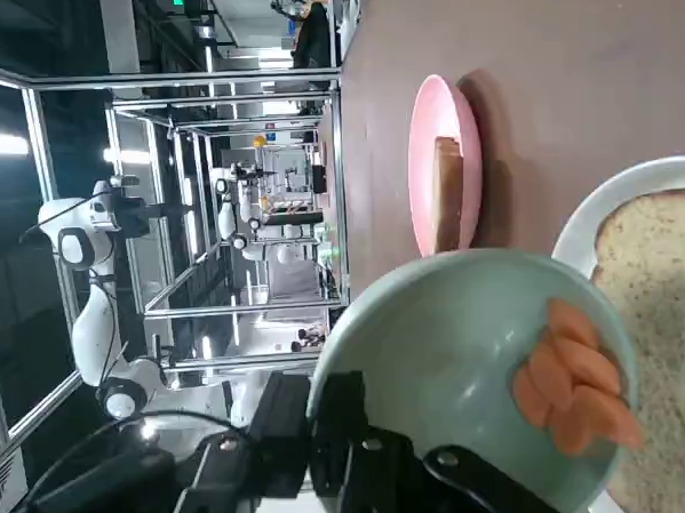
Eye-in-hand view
Between the spot at pixel (487, 198) and the cup at pixel (467, 365), the object deeper in the scene is the spot at pixel (487, 198).
The camera's distance to the spot at pixel (594, 210) comes out to 21.0 cm.
The distance from the camera to the spot at pixel (349, 399) is 12.7 cm.
